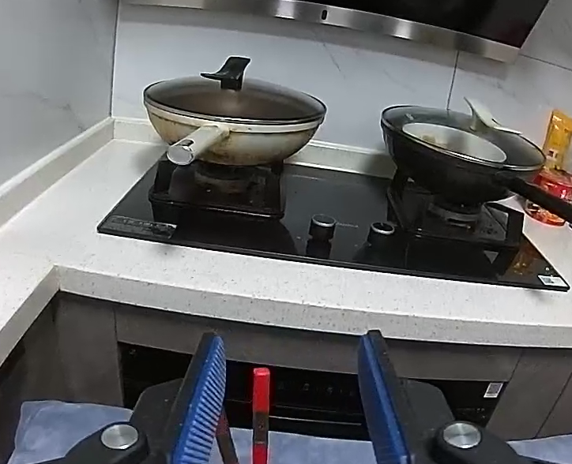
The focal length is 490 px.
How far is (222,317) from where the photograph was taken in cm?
61.0

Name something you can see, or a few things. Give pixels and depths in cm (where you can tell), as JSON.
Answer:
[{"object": "black hob", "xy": [329, 226], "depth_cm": 72.4}, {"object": "blue cloth", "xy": [68, 432]}]

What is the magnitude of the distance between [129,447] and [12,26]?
717mm

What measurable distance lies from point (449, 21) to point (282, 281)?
66.7cm

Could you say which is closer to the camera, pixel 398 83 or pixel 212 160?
pixel 212 160

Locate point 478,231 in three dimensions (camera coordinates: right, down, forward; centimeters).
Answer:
(35.4, 0.1, 84.7)

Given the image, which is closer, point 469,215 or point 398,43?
point 469,215

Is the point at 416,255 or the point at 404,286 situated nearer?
the point at 404,286

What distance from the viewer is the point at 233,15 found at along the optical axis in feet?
3.28

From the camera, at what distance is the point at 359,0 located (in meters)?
0.90

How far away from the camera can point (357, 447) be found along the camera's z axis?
0.46 m

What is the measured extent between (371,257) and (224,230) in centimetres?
22.7

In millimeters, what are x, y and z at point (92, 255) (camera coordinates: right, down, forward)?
(-263, 33, 623)

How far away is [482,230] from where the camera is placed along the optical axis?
0.86 meters

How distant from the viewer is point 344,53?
1032mm

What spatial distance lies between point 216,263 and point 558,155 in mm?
902

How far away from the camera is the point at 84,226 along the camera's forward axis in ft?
2.26

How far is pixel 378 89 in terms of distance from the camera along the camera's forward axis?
1064 mm
